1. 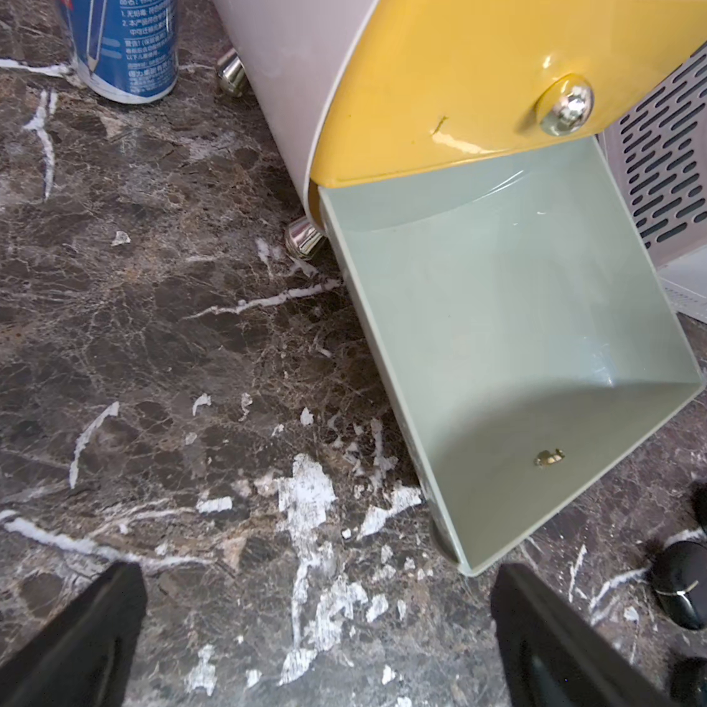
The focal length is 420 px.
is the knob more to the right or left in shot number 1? right
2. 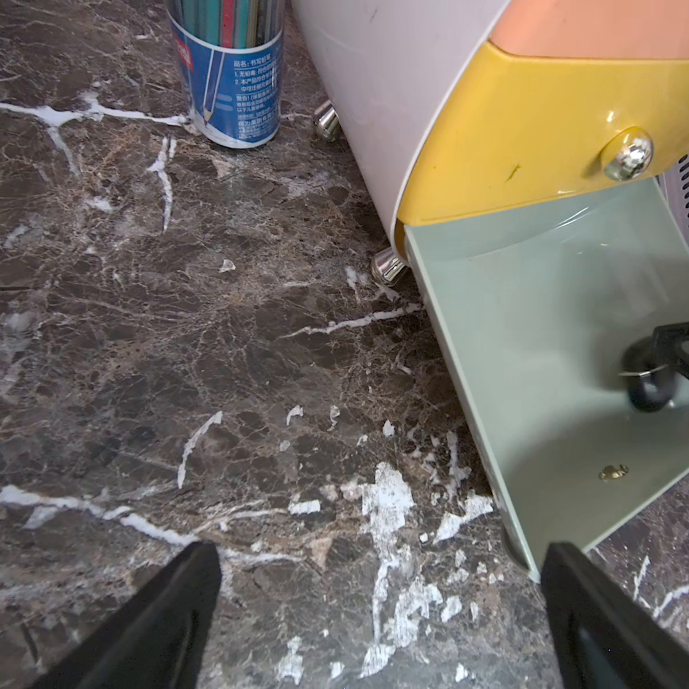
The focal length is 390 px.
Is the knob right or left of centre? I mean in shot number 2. right
